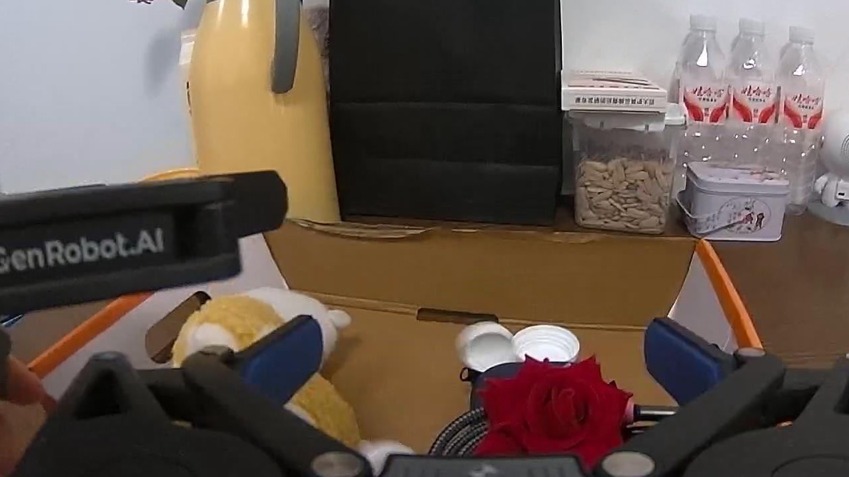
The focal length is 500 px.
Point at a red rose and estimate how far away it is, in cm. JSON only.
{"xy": [548, 409], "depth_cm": 16.3}
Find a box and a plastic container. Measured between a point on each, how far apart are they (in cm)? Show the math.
Box: pixel (411, 286), depth ≈ 34.7 cm
Plastic container: pixel (622, 153), depth ≈ 47.0 cm
Offset in the image plane ≈ 21.5 cm
Depth offset = 47.0 − 34.7 = 12.3 cm
Distance = √(offset in the image plane² + depth offset²) = √(21.5² + 12.3²) = 24.8 cm
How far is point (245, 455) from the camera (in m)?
0.054
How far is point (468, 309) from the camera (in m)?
0.345
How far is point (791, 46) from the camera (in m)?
0.481
